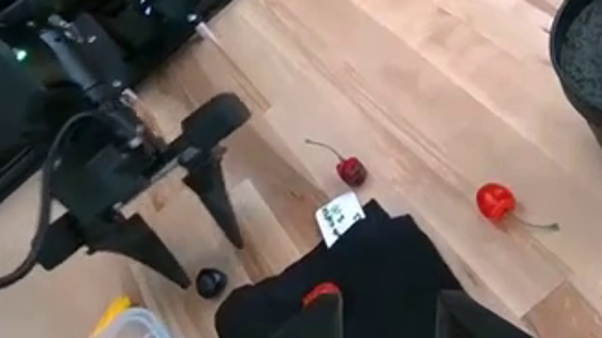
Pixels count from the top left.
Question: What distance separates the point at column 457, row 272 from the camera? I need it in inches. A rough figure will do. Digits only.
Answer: 15

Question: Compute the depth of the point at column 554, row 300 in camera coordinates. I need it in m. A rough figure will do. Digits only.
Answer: 0.35

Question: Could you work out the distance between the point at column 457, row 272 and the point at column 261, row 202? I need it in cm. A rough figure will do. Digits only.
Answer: 18

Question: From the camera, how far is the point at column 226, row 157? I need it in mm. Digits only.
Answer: 555

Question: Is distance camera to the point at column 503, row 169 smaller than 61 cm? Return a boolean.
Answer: True

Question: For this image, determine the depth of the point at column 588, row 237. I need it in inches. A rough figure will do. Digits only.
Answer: 14

